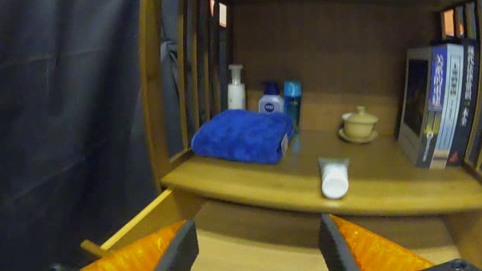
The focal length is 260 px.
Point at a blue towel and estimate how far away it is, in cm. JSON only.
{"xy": [240, 136], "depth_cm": 50.8}
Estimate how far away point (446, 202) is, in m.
0.296
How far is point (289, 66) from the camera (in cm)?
67.2
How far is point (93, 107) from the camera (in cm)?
80.6
